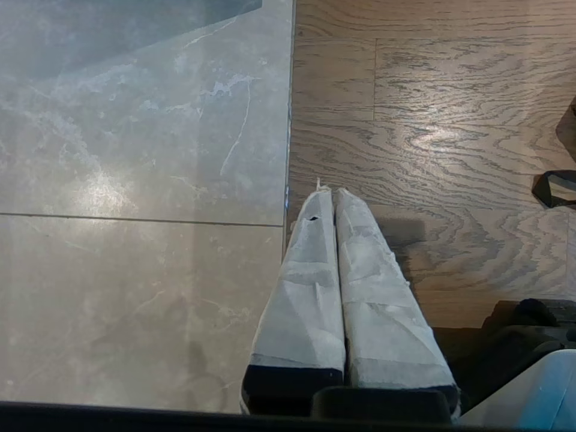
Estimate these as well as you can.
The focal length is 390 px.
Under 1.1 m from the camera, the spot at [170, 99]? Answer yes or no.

yes

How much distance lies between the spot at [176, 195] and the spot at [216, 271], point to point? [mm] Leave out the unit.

135

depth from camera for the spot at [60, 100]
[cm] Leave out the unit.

62.4

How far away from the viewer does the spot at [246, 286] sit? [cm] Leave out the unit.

60.0

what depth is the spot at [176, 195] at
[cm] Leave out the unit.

60.9

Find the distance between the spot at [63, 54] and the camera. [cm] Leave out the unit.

62.6

